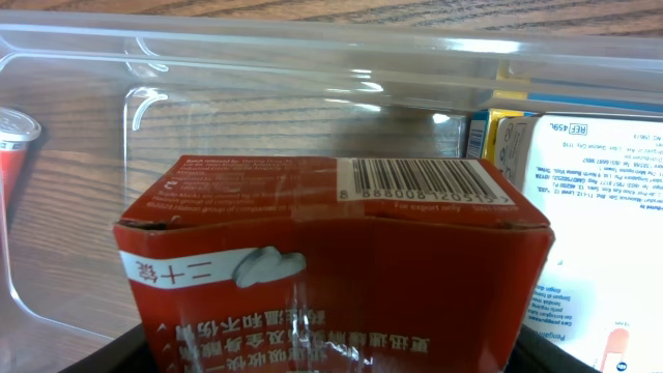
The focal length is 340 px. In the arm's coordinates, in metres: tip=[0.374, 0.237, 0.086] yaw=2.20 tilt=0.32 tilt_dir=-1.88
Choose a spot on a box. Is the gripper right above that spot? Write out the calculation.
Box: at (316, 264)
Where the gripper would land: (362, 219)
Error right in the image: about 0.005 m, ignoring height (the point only appears left of the landing spot because of the viewpoint)
Error up in the image: about 0.029 m, ignoring height (the point only appears below the landing spot because of the viewpoint)
Image right, in the arm's axes = (cos(yaw), sin(yaw)) = (cos(2.20), sin(2.20)) = (-0.589, 0.808)
Image up, in the arm's axes = (-sin(yaw), cos(yaw)) = (-0.808, -0.589)
Move = error right * image right + error up * image up = 0.005 * (-0.589, 0.808) + 0.029 * (-0.808, -0.589) = (-0.026, -0.013) m
New position = tip + move = (0.374, 0.237) + (-0.026, -0.013) = (0.348, 0.224) m
Distance to move = sqrt((-0.026)^2 + (-0.013)^2) = 0.029 m
Lined up (within 0.02 m)? 0.029 >= 0.02, so no
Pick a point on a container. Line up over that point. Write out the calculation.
Container: at (146, 89)
Where the gripper would land: (362, 219)
Error right in the image: about -0.134 m
Error up in the image: about 0.073 m
Image right, in the arm's axes = (cos(yaw), sin(yaw)) = (cos(2.20), sin(2.20)) = (-0.589, 0.808)
Image up, in the arm's axes = (-sin(yaw), cos(yaw)) = (-0.808, -0.589)
Move = error right * image right + error up * image up = -0.134 * (-0.589, 0.808) + 0.073 * (-0.808, -0.589) = (0.020, -0.151) m
New position = tip + move = (0.374, 0.237) + (0.020, -0.151) = (0.394, 0.086) m
Distance to move = sqrt(0.020^2 + (-0.151)^2) = 0.152 m
Lined up already (within 0.02 m)? 0.152 >= 0.02, so no
